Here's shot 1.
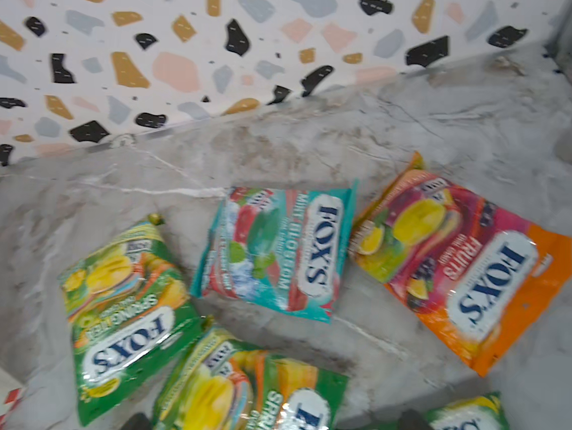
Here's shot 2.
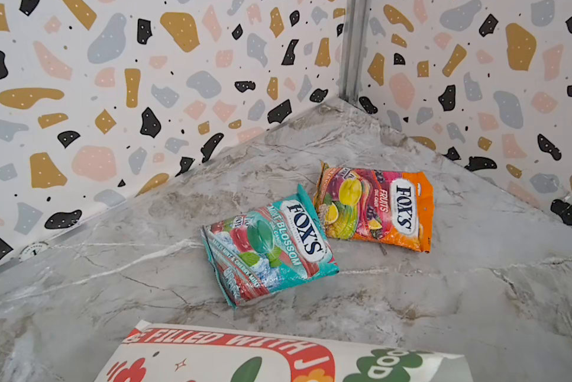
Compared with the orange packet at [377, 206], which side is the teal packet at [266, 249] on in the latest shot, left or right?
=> Left.
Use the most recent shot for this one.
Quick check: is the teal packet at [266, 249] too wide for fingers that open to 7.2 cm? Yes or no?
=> Yes.
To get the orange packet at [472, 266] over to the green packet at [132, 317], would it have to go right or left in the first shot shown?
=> Left.
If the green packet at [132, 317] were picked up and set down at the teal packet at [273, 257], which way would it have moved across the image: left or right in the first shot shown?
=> Right.
